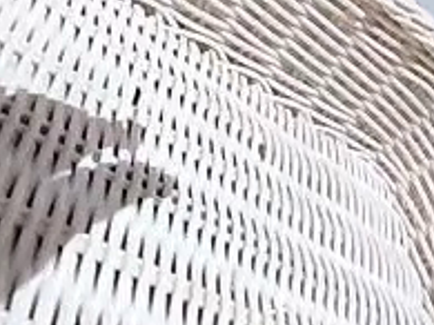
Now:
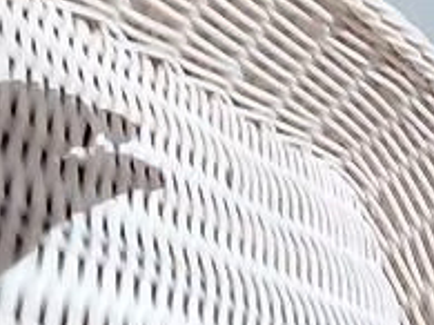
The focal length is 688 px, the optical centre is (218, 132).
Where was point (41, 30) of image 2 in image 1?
[104, 11]
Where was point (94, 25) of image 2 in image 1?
[150, 11]
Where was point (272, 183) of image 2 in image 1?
[308, 166]
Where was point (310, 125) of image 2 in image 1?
[345, 118]
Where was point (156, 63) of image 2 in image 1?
[203, 49]
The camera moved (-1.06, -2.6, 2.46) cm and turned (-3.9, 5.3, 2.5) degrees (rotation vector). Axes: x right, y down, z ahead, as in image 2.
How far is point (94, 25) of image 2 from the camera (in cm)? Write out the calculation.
Same point in image 1: (150, 11)
Lens distortion: small
Corrected for the turn = (150, 11) rotated by (3.9, -5.3, -2.5) degrees = (77, -35)
Parallax in y = -35 - 25 = -60 px
Pixels from centre = -35 - 132 = -167 px
Depth = (focal length × move down - pixels from centre × move ahead) / parallax = (688 × (-2.6) - (-167) × 2.46) / (-60) = (-1788.8 - (-410.82)) / (-60) = -1377.98 / (-60) = 23.0 cm
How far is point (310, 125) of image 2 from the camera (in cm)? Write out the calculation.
Same point in image 1: (345, 118)
Lens distortion: small
Corrected for the turn = (345, 118) rotated by (3.9, -5.3, -2.5) degrees = (279, 67)
Parallax in y = 67 - 125 = -58 px
Pixels from centre = 67 - 132 = -65 px
Depth = (focal length × move down - pixels from centre × move ahead) / parallax = (688 × (-2.6) - (-65) × 2.46) / (-58) = (-1788.8 - (-159.9)) / (-58) = -1628.9 / (-58) = 28.1 cm
